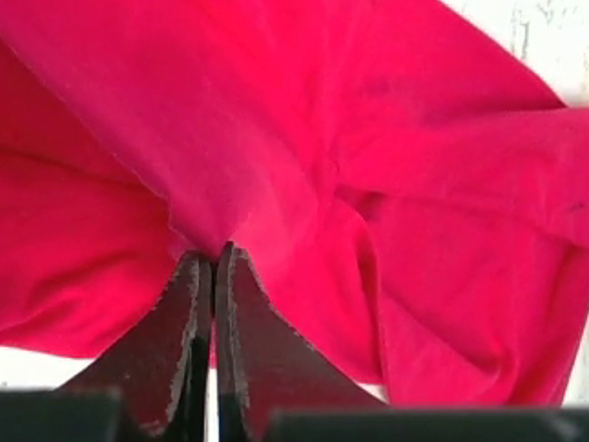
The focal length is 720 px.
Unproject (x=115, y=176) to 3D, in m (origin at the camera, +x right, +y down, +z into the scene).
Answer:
(-0.068, -0.017, 0.265)

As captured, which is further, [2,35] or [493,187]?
[493,187]

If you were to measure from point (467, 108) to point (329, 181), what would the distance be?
133mm

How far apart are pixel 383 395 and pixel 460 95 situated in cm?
17.8

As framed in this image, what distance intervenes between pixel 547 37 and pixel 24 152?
0.388m

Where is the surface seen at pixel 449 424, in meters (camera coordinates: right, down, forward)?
(0.007, 0.009, 0.034)

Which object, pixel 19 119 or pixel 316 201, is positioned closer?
pixel 19 119

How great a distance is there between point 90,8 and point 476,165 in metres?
0.282

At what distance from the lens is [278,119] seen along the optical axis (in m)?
0.305

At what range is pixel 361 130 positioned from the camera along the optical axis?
0.358 m

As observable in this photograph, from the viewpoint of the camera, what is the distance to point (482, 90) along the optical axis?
0.438 metres

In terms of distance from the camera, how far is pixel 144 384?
3.16 inches

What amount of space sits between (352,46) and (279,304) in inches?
5.04

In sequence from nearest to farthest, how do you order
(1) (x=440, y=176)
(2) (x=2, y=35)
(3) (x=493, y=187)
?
(2) (x=2, y=35)
(1) (x=440, y=176)
(3) (x=493, y=187)

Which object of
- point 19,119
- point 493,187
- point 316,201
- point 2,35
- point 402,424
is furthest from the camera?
point 493,187

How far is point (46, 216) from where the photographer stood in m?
0.247

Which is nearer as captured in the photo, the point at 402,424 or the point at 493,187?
the point at 402,424

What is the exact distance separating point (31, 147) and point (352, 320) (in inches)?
7.70

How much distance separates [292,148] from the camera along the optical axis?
31.6 centimetres

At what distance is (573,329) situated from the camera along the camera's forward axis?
0.584m

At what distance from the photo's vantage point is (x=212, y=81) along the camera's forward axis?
0.260 m

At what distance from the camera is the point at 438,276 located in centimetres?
44.9

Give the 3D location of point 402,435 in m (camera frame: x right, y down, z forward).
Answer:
(0.005, 0.010, 0.034)
